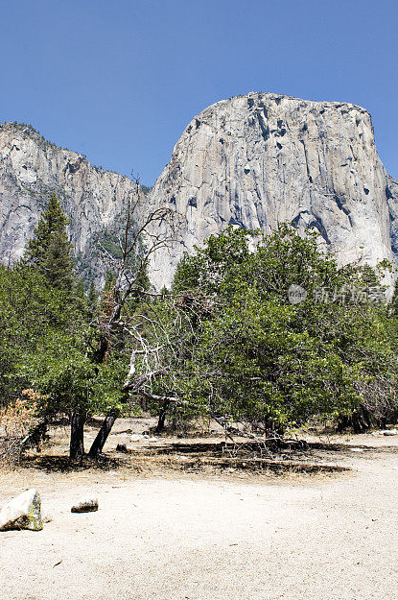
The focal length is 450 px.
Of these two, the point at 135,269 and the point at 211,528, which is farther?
the point at 135,269

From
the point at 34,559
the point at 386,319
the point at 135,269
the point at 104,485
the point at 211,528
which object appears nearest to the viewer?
the point at 34,559

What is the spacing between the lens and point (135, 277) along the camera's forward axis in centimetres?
1294

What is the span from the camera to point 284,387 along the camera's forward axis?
11887 mm

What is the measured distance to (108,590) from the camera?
4.30m

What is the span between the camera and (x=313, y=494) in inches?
356

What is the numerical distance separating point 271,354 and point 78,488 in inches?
228

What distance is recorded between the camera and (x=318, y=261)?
659 inches

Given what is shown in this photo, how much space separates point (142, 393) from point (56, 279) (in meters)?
28.2

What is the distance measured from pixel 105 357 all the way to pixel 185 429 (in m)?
11.4

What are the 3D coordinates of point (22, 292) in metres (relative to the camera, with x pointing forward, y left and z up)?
(21.51, 8.52, 0.37)

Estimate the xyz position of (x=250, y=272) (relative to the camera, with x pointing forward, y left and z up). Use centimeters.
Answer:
(1659, -189, 102)

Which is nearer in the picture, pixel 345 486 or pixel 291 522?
pixel 291 522

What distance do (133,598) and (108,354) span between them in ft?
31.0

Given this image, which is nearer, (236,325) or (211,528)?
(211,528)

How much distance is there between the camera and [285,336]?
1188cm

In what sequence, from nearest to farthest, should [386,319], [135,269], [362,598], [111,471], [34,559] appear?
[362,598], [34,559], [111,471], [135,269], [386,319]

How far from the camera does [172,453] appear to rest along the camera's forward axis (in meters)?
16.0

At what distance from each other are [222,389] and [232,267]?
221 inches

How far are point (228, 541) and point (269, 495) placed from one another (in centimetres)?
321

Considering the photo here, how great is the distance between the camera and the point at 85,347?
12352 mm

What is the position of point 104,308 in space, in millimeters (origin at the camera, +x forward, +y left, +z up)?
(15141, 3209, -291)

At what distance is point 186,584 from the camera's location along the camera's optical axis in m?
4.51
